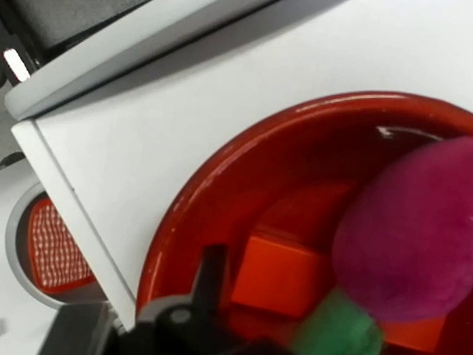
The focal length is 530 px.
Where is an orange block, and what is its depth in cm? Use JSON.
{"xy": [281, 275], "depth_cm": 21.5}
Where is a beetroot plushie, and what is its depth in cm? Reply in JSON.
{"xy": [422, 227], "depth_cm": 17.1}
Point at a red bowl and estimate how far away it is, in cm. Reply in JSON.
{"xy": [223, 163], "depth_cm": 17.1}
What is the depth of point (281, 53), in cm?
22.0
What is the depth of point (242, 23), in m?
0.217
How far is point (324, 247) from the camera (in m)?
0.224
